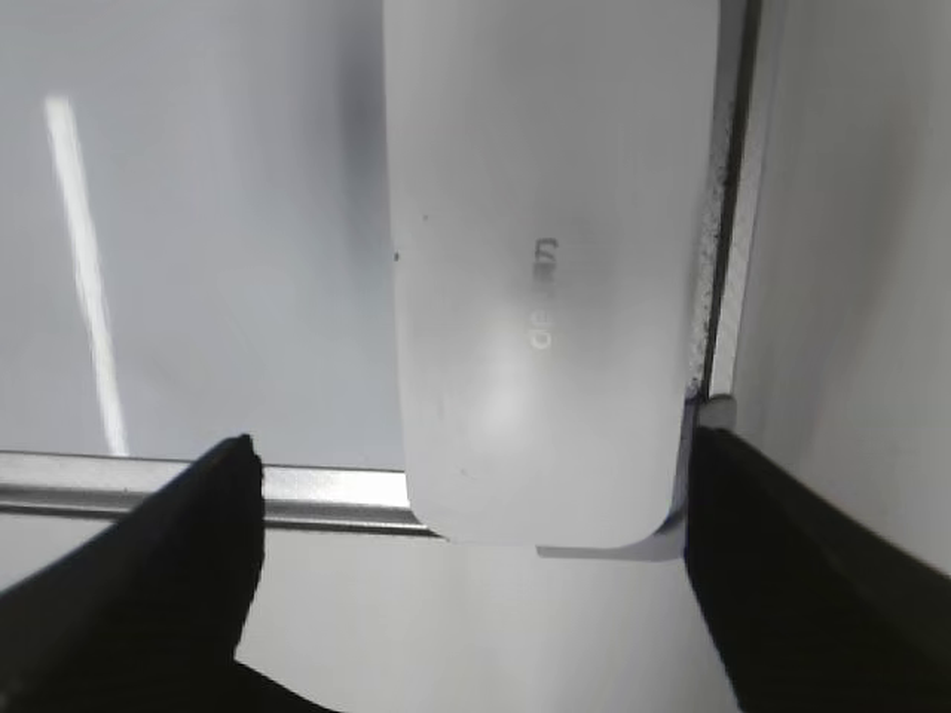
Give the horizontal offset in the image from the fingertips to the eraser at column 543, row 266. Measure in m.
My estimate is 0.017 m right.
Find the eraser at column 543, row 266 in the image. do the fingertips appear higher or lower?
In the image, the fingertips appear lower than the eraser at column 543, row 266.
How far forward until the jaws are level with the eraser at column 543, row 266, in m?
Looks like 0.056 m.
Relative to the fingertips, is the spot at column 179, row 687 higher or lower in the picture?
The spot at column 179, row 687 is lower in the picture.
